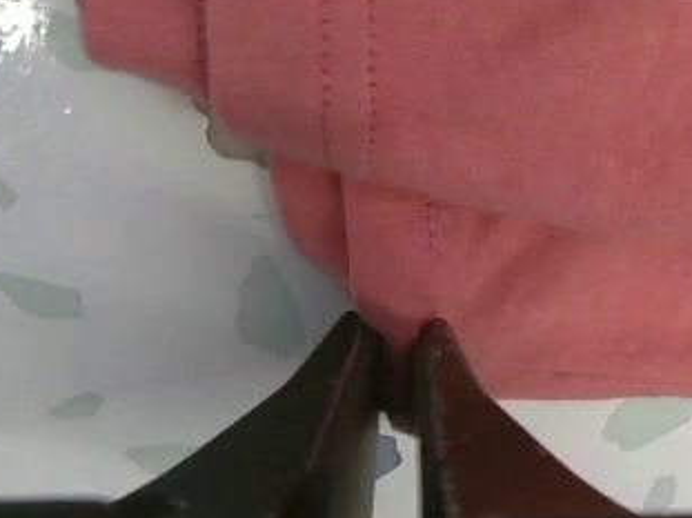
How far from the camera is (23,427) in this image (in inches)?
5.99

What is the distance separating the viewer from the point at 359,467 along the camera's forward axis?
93 mm

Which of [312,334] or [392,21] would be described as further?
[312,334]

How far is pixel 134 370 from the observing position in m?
0.150

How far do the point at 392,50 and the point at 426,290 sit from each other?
1.59 inches

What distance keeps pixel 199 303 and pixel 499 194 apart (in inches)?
2.06

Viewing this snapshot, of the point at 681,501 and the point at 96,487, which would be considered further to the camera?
the point at 681,501

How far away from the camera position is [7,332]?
144mm

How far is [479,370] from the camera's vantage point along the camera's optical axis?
0.505 ft

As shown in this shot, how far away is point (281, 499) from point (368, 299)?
66mm

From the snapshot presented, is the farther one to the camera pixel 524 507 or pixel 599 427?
pixel 599 427

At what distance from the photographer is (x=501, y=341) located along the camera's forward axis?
0.496 feet

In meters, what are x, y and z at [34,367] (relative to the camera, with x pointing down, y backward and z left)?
(0.017, -0.147, 0.050)

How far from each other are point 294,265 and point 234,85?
0.035 m

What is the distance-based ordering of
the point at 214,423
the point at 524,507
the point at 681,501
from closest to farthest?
the point at 524,507 → the point at 214,423 → the point at 681,501

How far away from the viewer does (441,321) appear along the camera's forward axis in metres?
0.141

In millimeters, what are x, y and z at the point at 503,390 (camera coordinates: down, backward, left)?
(24, -158, -29)

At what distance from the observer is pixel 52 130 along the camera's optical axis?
5.14 inches

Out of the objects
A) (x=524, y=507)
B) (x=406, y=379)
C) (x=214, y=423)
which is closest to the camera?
(x=524, y=507)

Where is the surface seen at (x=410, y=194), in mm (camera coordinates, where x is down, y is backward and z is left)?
(-10, -136, -10)

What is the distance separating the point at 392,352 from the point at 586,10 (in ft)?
0.203

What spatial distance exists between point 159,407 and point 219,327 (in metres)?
0.018

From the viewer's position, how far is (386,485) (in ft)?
0.379
